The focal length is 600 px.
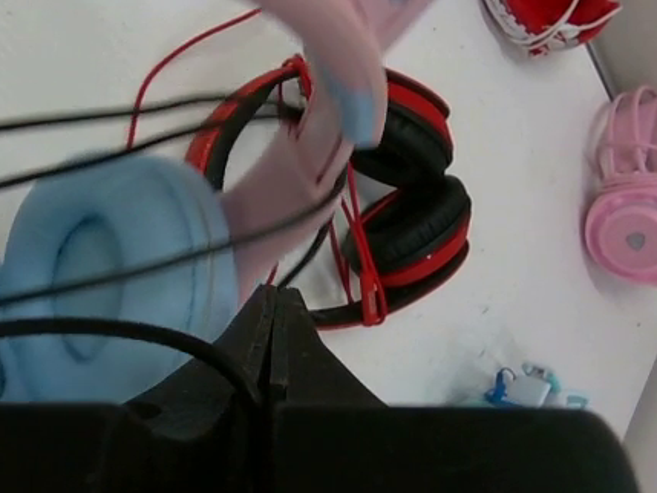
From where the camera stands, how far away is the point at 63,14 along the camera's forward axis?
0.989 feet

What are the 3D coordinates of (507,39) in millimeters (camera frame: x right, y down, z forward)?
(158, -184, 532)

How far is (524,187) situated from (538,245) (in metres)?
0.058

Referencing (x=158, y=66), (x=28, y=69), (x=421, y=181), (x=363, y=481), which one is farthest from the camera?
(x=421, y=181)

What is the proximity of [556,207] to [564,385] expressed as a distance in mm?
175

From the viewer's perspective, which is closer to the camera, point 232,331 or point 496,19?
point 232,331

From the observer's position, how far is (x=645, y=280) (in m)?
0.585

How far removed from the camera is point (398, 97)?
0.349 meters

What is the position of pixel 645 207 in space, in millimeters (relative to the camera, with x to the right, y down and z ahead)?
(289, -36, 558)

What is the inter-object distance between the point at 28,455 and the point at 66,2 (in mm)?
327

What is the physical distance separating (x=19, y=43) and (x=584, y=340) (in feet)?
1.865

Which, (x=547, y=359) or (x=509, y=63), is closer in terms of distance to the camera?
(x=509, y=63)

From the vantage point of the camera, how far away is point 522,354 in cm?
56.0

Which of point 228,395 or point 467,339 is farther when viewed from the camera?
point 467,339

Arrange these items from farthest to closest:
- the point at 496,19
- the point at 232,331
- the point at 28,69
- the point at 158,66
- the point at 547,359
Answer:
the point at 547,359 > the point at 496,19 > the point at 158,66 > the point at 28,69 > the point at 232,331

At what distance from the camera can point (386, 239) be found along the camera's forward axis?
36.2cm

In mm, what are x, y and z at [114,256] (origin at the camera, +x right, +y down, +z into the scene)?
(-56, 3, 153)

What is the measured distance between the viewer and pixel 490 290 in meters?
0.528

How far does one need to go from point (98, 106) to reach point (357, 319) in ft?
0.643

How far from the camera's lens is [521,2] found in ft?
1.603

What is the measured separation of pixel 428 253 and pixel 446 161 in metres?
0.058

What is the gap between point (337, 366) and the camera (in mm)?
95

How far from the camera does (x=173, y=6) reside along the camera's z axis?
0.339m
